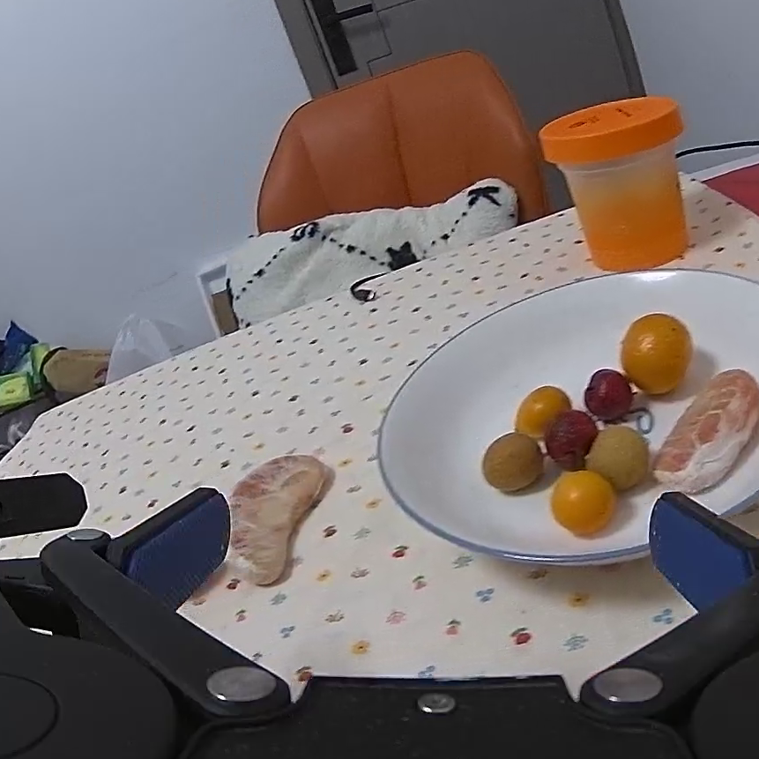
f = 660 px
Q: If you listed the objects in the order a Hebrew reader scans a line, which comes last, the small orange fruit at <582, 501> or the peeled pink segment at <278, 493>?
Options: the small orange fruit | the peeled pink segment
A: the peeled pink segment
Q: If the small orange fruit at <582, 501> and the peeled pink segment at <278, 493> traded places, would the small orange fruit at <582, 501> end up to the left or right of the peeled pink segment at <278, 493>?
Options: right | left
A: left
Q: Sharing only one half of the picture, right or left, which half would mostly leave out the kiwi at <513, 461>?
Options: right | left
A: left
